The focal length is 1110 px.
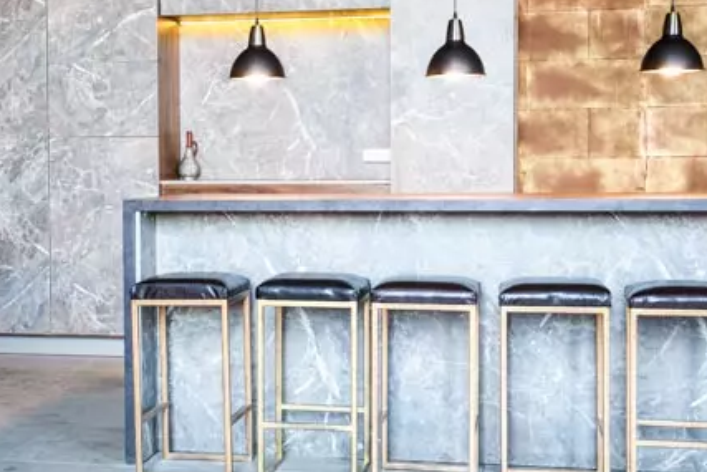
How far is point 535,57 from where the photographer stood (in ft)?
22.1

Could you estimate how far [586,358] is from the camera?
417 centimetres

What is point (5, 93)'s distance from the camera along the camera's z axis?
21.8 ft

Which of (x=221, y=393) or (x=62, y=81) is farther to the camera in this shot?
(x=62, y=81)

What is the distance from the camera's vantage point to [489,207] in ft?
13.0

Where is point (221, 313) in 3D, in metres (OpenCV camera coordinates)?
(-0.51, 0.30, 4.25)

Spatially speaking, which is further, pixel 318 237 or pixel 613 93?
pixel 613 93

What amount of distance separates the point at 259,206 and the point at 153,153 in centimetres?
259

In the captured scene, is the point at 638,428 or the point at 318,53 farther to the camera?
the point at 318,53

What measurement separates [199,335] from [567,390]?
1.43 metres

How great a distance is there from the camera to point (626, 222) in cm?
418

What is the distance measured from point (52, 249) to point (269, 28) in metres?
1.89

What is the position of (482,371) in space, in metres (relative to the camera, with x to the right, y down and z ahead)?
(0.49, 0.52, 4.28)

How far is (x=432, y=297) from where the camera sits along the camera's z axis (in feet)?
12.5

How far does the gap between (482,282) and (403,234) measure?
349 millimetres

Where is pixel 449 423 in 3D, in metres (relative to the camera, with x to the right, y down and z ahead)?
(0.36, 0.71, 4.25)

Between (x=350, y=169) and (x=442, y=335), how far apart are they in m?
2.67

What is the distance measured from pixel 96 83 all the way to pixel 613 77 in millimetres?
3071

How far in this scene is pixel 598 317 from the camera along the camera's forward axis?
13.4 ft

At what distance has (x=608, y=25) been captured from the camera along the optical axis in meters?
6.65

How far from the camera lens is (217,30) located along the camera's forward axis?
685 centimetres
